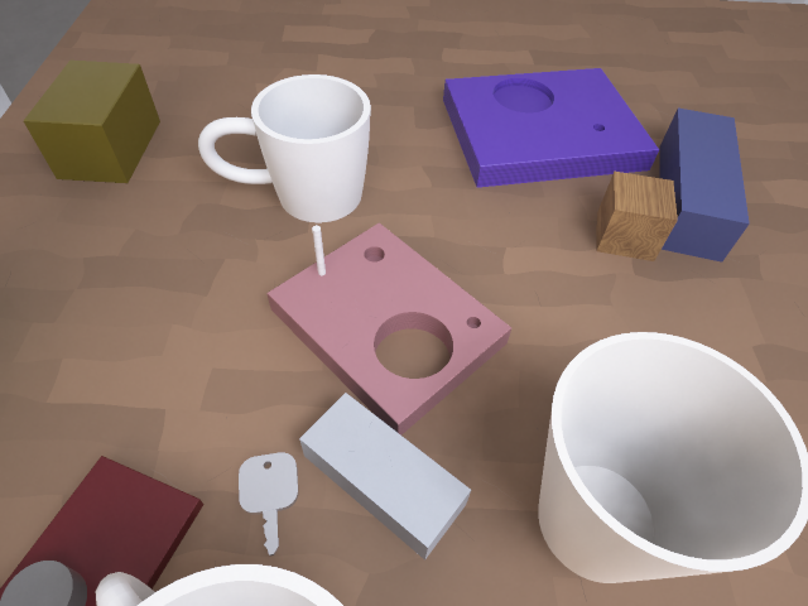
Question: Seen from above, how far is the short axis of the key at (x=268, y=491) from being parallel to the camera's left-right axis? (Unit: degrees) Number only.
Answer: 13

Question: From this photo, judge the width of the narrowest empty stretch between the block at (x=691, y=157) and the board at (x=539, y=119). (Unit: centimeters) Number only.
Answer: 0.7

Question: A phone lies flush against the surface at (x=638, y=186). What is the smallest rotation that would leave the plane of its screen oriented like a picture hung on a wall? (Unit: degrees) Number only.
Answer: 90

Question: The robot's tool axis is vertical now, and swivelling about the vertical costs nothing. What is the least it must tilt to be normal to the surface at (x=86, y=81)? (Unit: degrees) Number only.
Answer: 0

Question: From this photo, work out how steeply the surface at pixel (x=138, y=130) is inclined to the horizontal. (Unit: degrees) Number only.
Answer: 90

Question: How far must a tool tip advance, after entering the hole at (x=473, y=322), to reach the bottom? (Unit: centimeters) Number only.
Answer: 0.7

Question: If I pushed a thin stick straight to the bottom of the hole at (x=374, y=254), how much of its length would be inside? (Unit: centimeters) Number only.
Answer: 0.8

